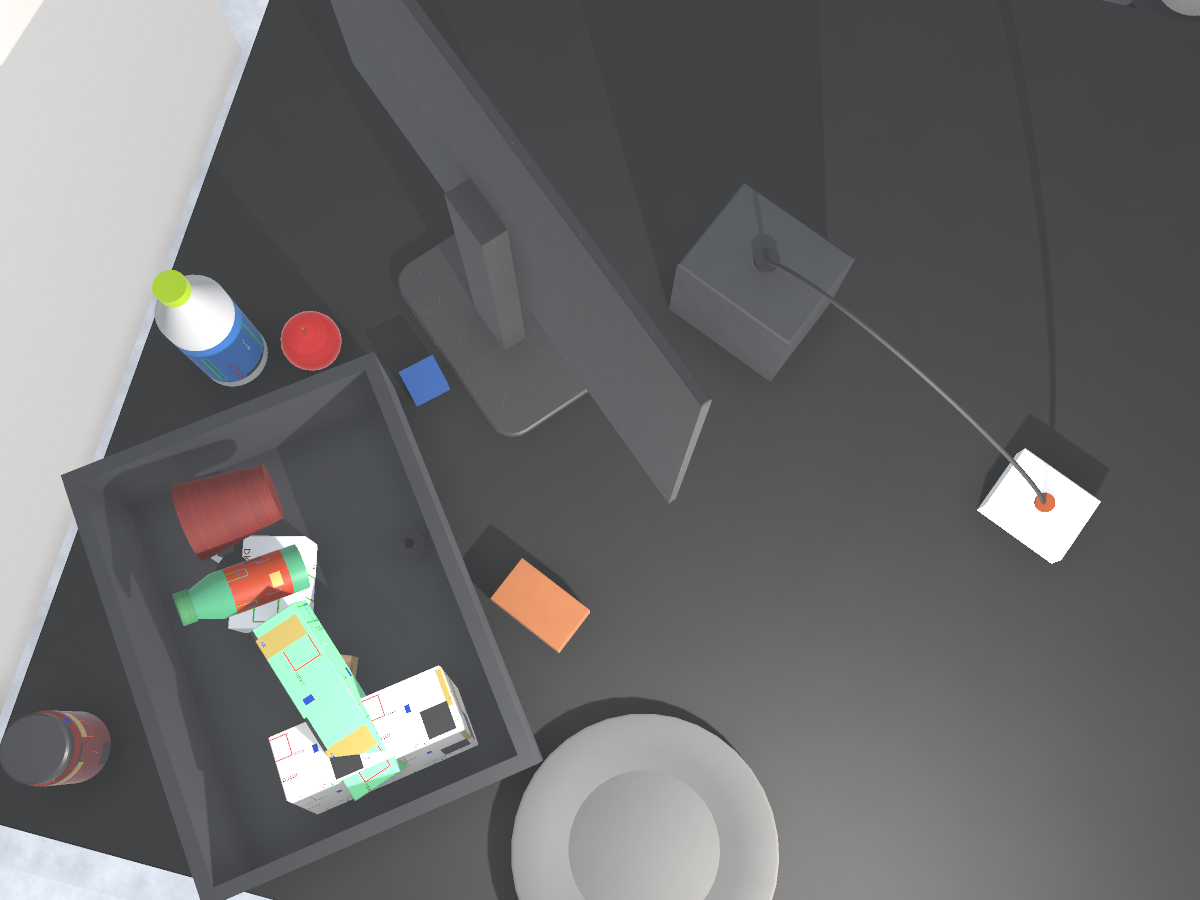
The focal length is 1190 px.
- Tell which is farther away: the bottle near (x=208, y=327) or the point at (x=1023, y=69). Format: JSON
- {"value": "point at (x=1023, y=69)"}
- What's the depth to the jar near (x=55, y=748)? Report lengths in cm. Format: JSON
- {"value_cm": 104}
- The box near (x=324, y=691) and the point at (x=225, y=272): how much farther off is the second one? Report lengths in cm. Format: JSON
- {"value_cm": 20}
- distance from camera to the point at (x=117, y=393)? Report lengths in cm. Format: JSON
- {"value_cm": 184}
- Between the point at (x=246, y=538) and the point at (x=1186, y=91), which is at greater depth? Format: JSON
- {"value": "point at (x=1186, y=91)"}
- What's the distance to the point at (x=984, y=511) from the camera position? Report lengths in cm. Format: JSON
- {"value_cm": 118}
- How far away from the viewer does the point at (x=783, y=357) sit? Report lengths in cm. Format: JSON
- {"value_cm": 115}
